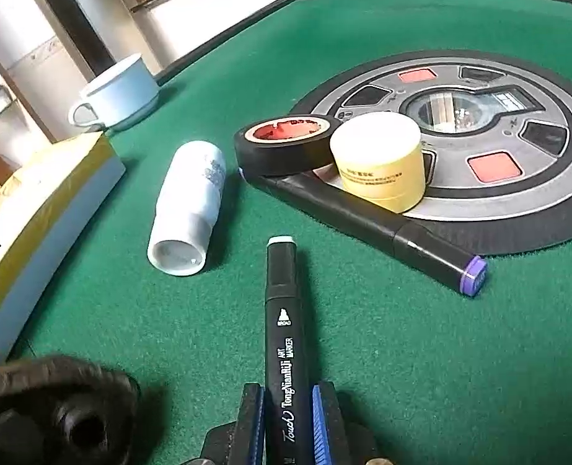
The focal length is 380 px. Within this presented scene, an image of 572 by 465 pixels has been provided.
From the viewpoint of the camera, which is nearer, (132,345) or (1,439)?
(1,439)

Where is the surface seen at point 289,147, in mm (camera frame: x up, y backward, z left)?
(42, -186, -2)

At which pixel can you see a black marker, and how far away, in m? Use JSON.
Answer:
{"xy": [287, 377], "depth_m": 0.116}

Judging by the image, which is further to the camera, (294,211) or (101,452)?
(294,211)

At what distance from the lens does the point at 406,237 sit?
0.467 ft

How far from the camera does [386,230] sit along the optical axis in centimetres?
14.8

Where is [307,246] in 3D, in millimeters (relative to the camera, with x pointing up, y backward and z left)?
(-6, -175, -10)

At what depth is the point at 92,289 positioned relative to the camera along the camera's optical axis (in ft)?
0.689

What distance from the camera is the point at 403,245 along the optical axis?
0.143m

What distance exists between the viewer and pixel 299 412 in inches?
4.18

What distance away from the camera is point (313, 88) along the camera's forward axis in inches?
11.56

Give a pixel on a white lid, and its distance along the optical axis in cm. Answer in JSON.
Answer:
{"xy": [379, 160], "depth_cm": 14.8}

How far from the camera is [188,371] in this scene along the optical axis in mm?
147

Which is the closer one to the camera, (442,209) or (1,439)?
(1,439)

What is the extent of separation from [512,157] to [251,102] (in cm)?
21.3

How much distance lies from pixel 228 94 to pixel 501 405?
0.333 meters

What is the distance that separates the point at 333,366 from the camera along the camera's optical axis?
129 millimetres

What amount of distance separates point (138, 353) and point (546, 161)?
0.738 feet

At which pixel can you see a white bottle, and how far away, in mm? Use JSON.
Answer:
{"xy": [190, 203], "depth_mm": 186}

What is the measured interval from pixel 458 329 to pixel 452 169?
3.47 inches
